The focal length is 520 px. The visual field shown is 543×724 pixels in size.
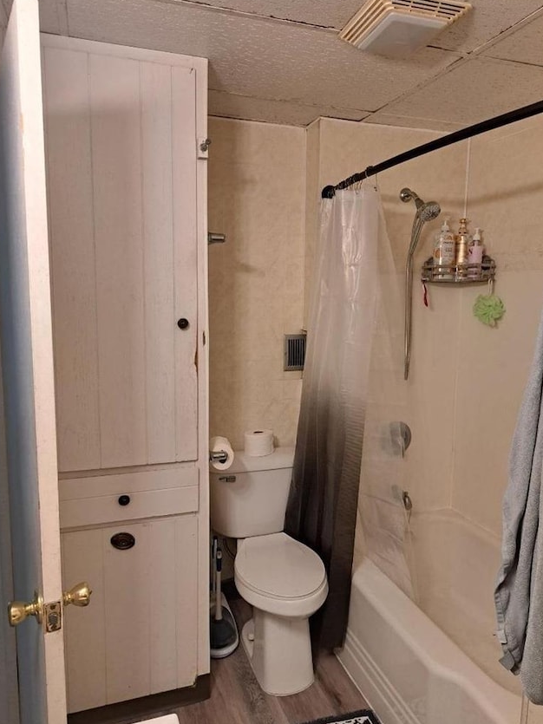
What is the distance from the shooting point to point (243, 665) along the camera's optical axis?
2119mm

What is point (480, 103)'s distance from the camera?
2044mm

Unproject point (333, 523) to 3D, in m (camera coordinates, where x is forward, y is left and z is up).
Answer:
(2.03, -0.24, -0.62)

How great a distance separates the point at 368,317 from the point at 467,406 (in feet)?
2.87

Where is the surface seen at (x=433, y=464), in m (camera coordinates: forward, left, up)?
(2.52, -0.78, -0.49)

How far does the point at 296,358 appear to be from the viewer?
8.05ft

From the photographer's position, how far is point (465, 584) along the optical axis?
7.39 ft

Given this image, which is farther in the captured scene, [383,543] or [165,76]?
[383,543]

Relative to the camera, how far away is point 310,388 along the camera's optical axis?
2112 mm

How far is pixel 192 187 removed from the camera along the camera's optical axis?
5.64ft

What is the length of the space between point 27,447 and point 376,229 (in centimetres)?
140

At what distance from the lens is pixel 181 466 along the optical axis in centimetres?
183

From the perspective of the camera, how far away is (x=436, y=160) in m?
2.39

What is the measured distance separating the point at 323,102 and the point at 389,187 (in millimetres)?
489

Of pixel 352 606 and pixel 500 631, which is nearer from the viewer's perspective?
pixel 500 631

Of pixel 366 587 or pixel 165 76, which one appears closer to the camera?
pixel 165 76

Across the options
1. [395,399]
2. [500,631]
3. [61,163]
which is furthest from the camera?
[395,399]

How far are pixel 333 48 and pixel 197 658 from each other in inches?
82.2

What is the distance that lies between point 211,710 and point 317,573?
606mm

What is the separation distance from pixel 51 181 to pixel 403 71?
3.87 feet

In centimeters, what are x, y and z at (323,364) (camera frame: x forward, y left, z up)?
(204, -20, -1)

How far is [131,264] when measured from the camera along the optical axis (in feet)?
5.54

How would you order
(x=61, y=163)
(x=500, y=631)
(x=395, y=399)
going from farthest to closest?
(x=395, y=399), (x=61, y=163), (x=500, y=631)
